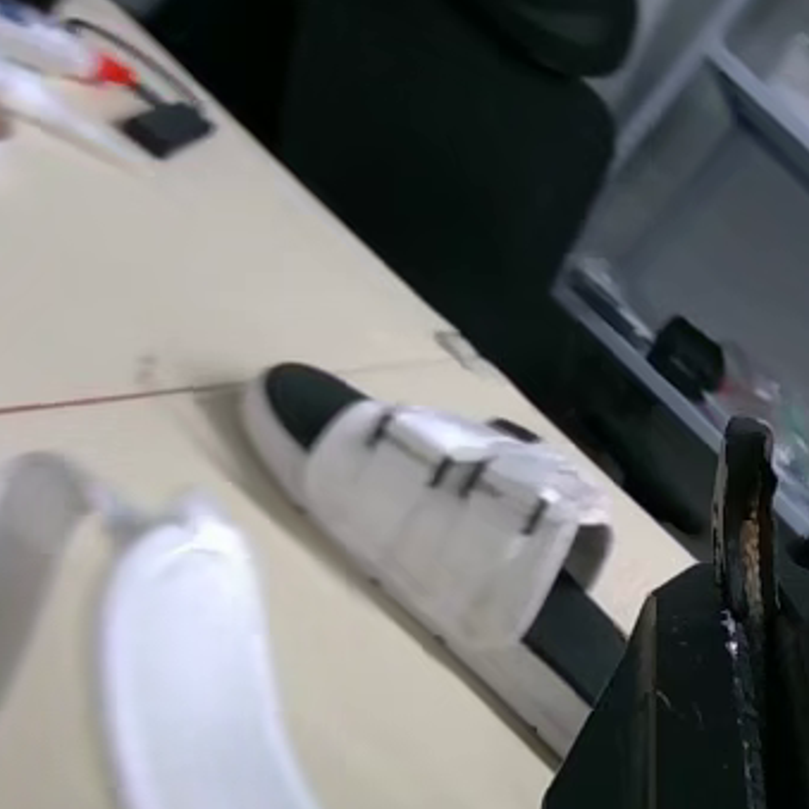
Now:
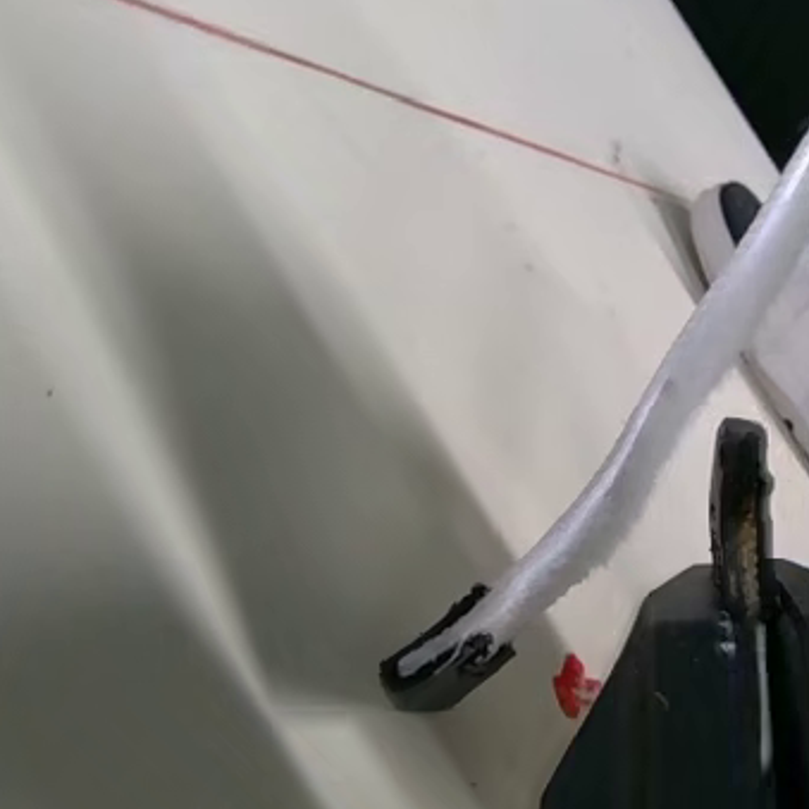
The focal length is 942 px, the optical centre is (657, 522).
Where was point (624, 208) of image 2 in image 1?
[150, 428]
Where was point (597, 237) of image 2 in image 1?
[105, 475]
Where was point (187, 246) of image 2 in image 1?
out of view
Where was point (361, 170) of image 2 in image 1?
out of view
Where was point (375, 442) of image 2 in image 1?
out of view
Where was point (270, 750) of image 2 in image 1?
out of view
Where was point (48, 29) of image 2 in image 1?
out of view
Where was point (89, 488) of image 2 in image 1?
out of view
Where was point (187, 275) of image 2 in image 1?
out of view
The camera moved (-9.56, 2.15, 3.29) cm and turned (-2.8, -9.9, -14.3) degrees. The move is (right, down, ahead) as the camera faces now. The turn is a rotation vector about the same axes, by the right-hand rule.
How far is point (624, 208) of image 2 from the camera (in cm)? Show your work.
Same point in image 1: (150, 428)
Lens distortion: small
Corrected for the turn = (150, 428) rotated by (2.8, 9.9, 14.3) degrees = (380, 294)
Shift in x = 380 - 624 = -244 px
Pixels from centre = 380 - 657 = -277 px
Depth = (focal length · move right - pixels from centre · move ahead) / shift = (942 · (-9.56) - (-277) · 3.29) / (-244) = (-9005.52 - (-911.33)) / (-244) = -8094.19 / (-244) = 33.2 cm
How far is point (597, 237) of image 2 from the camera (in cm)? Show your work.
Same point in image 1: (105, 475)
Lens distortion: small
Corrected for the turn = (105, 475) rotated by (2.8, 9.9, 14.3) degrees = (332, 328)
Shift in x = 332 - 597 = -265 px
Pixels from centre = 332 - 657 = -325 px
Depth = (focal length · move right - pixels from centre · move ahead) / shift = (942 · (-9.56) - (-325) · 3.29) / (-265) = (-9005.52 - (-1069.25)) / (-265) = -7936.27 / (-265) = 29.9 cm
